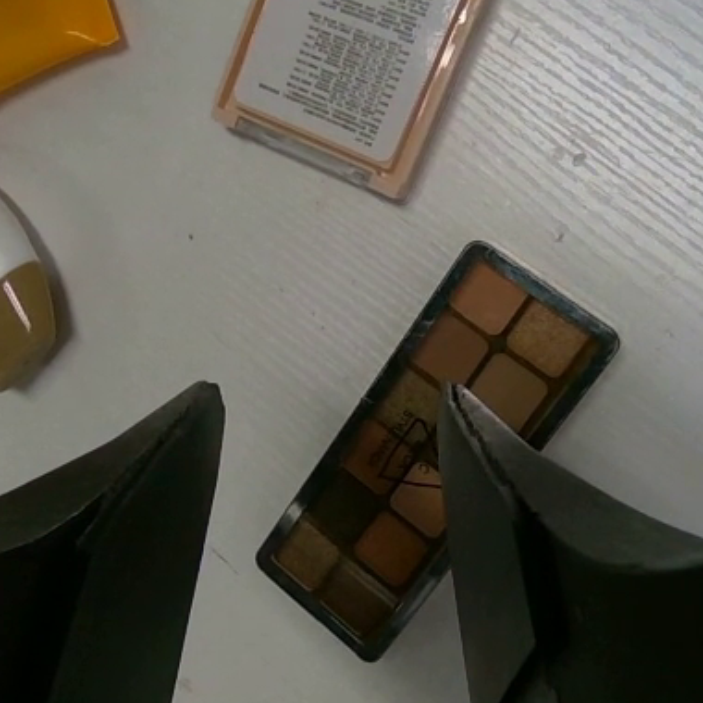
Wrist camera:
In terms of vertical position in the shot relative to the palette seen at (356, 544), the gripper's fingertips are further up.
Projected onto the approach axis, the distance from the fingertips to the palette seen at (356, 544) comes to 0.01 m.
